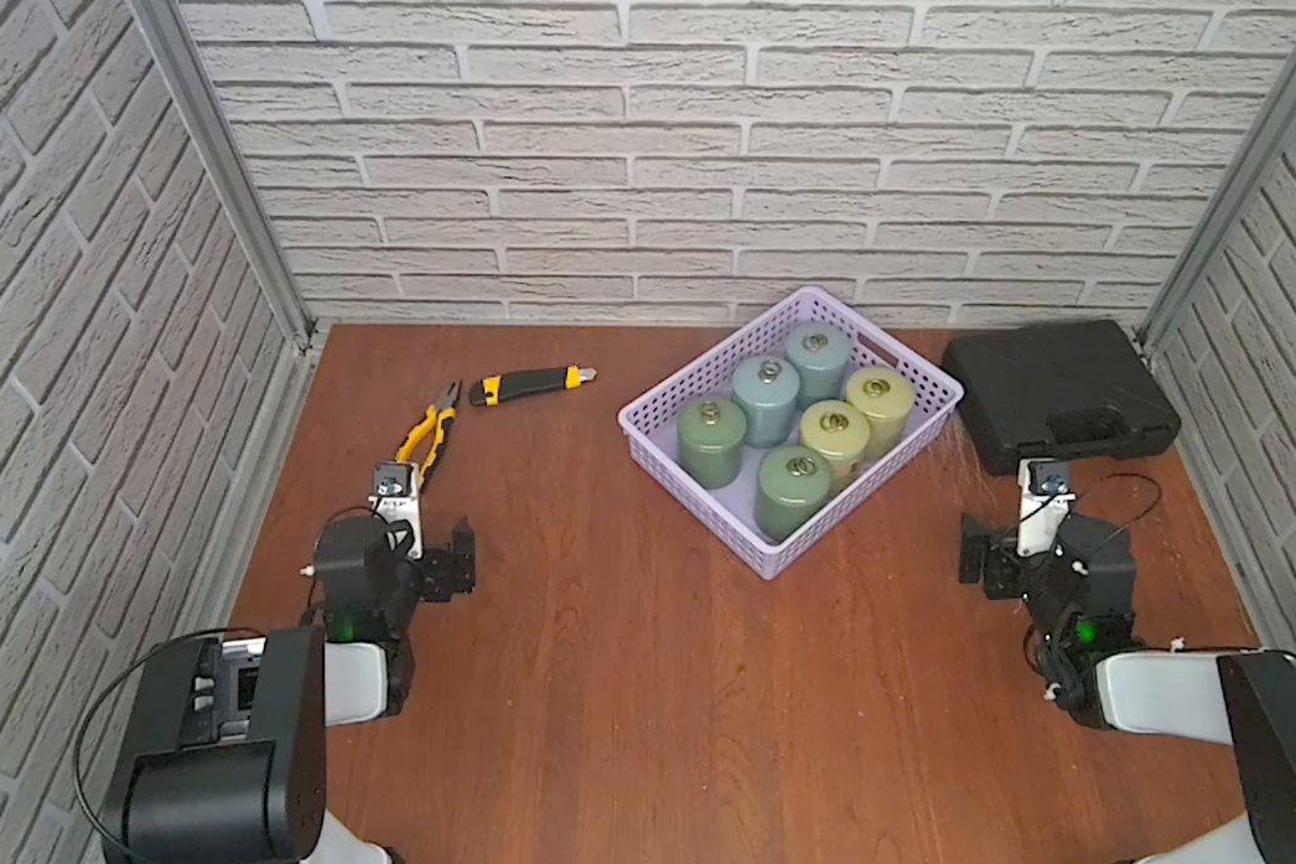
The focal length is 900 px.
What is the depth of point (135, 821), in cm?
44.9
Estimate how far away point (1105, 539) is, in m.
0.743
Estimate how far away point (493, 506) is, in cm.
105.5
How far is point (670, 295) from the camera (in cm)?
123.1
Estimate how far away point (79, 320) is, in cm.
81.1
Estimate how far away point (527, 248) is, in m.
1.169
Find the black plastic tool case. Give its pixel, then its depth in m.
(1050, 392), 1.097 m
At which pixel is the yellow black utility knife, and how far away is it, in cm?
(521, 381), 115.4 cm
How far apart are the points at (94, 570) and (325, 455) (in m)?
0.291
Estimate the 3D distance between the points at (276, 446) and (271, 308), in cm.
19.8
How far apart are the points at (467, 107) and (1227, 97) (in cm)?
85.0
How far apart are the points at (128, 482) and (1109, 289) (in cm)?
120.1
